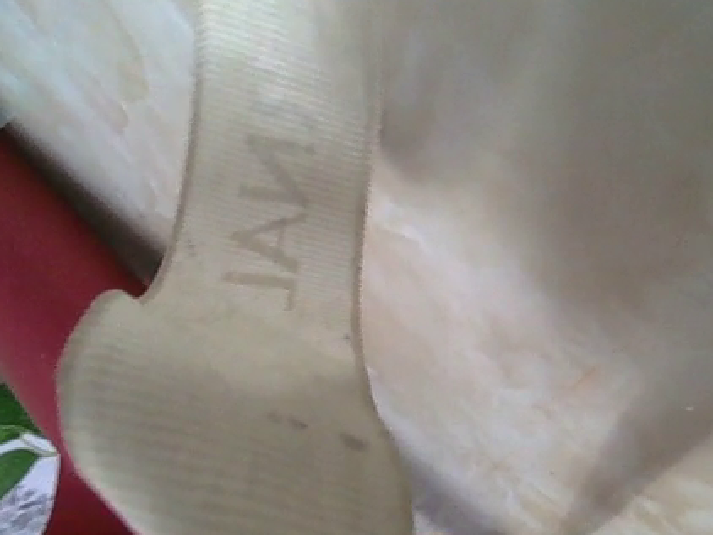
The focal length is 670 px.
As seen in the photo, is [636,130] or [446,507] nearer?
[636,130]

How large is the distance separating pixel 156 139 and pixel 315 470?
11.5cm

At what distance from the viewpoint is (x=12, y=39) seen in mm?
173

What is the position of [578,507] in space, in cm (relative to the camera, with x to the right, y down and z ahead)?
(5.2, 5.7, 14.9)

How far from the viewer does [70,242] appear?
0.236 m

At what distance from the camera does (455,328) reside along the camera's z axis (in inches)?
4.82

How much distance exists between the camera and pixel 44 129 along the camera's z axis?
0.222 m

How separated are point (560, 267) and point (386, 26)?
0.037 m

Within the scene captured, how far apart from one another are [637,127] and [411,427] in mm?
149

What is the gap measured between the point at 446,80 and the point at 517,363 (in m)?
0.058

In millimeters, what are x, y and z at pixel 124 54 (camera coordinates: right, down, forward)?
(-44, -40, 133)

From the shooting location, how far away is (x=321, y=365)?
66mm

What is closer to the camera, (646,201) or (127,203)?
(646,201)

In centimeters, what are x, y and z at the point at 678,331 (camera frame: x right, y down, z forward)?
(4.0, 0.8, 7.8)

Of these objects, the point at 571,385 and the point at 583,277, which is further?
the point at 571,385

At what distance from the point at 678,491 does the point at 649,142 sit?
7.6 cm

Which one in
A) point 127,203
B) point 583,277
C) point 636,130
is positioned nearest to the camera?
point 636,130

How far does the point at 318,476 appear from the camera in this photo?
6.0 centimetres

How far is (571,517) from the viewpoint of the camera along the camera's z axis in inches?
6.25

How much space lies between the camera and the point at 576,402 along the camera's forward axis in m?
0.110

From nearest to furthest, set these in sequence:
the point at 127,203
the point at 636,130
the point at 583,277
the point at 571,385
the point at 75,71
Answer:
the point at 636,130, the point at 583,277, the point at 571,385, the point at 75,71, the point at 127,203

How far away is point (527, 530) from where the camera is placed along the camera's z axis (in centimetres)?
19.5

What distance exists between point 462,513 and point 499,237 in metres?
0.180
